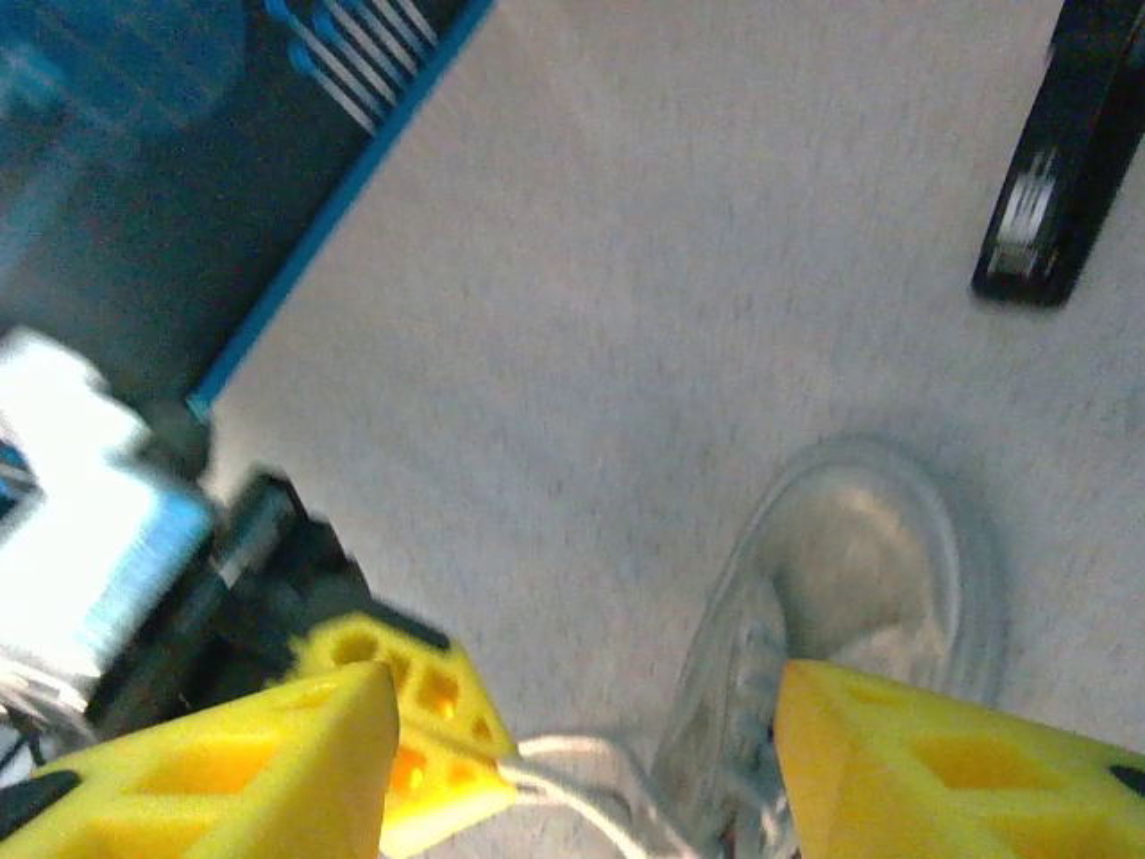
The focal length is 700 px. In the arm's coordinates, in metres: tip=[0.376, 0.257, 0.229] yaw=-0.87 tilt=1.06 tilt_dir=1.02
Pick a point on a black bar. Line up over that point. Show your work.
Black bar: at (1056, 151)
Where the gripper would land: (875, 781)
Offset right in the image ≈ 0.122 m
Offset up in the image ≈ 0.214 m
Image right, in the arm's axes = (cos(yaw), sin(yaw)) = (cos(-0.87), sin(-0.87)) = (0.645, -0.764)
Image up, in the arm's axes = (-sin(yaw), cos(yaw)) = (0.764, 0.645)
Move = offset right * image right + offset up * image up = 0.122 * (0.645, -0.764) + 0.214 * (0.764, 0.645) = (0.242, 0.045) m
Goal = tip + move = (0.376, 0.257) + (0.242, 0.045) = (0.618, 0.302) m
Distance to move = sqrt(0.242^2 + 0.045^2) = 0.246 m
Lined up before moving (within 0.02 m)? 0.246 >= 0.02, so no
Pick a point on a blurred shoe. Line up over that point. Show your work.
Blurred shoe: at (868, 573)
Where the gripper would land: (875, 781)
Offset right in the image ≈ 0.018 m
Offset up in the image ≈ 0.065 m
Image right, in the arm's axes = (cos(yaw), sin(yaw)) = (cos(-0.87), sin(-0.87)) = (0.645, -0.764)
Image up, in the arm's axes = (-sin(yaw), cos(yaw)) = (0.764, 0.645)
Move = offset right * image right + offset up * image up = 0.018 * (0.645, -0.764) + 0.065 * (0.764, 0.645) = (0.061, 0.028) m
Goal = tip + move = (0.376, 0.257) + (0.061, 0.028) = (0.437, 0.285) m
Distance to move = sqrt(0.061^2 + 0.028^2) = 0.067 m
Lined up before moving (within 0.02 m)? 0.067 >= 0.02, so no
